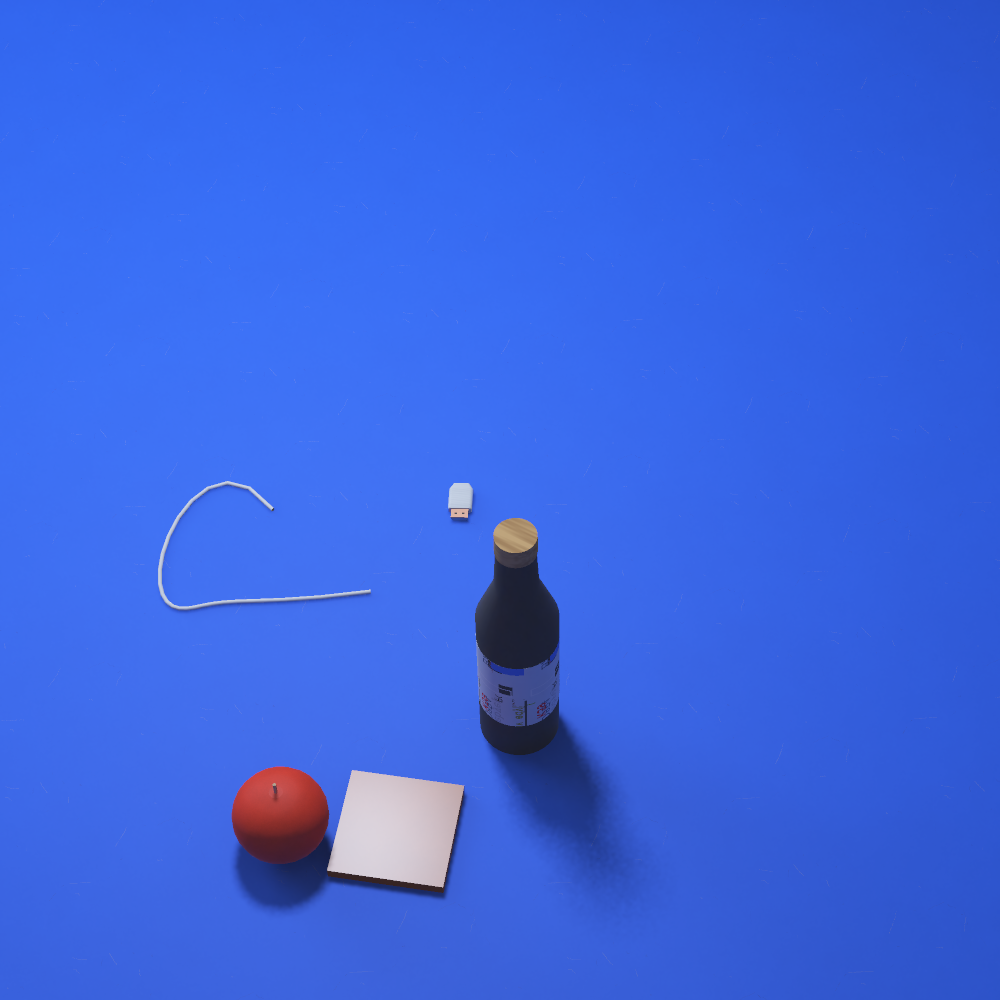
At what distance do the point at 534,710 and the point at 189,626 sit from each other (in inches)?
11.90

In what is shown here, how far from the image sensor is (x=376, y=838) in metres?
1.510

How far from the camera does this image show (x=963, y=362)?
5.912ft

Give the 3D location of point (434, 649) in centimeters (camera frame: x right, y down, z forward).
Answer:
(-5.1, 11.7, 162.4)

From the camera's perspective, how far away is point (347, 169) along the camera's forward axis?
197.1cm

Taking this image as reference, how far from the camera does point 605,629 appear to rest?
163.3cm

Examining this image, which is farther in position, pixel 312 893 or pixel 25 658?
pixel 25 658

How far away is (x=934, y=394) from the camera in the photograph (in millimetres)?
1780

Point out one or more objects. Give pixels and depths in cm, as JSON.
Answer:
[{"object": "tile", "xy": [396, 831], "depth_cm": 151.4}, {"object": "bottle", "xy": [517, 646], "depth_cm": 145.3}]

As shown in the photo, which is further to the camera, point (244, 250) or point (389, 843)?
point (244, 250)

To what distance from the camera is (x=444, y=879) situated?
4.884ft

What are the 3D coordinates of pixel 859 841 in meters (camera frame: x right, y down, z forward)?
(0.261, 0.248, 1.511)

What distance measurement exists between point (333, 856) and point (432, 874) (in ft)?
0.241

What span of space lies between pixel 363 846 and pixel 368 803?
0.036 meters

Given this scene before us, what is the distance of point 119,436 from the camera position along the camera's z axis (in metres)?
1.768

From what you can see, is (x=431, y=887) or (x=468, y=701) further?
(x=468, y=701)

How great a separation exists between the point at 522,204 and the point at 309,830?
0.706m

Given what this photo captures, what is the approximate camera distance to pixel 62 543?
169.7 centimetres
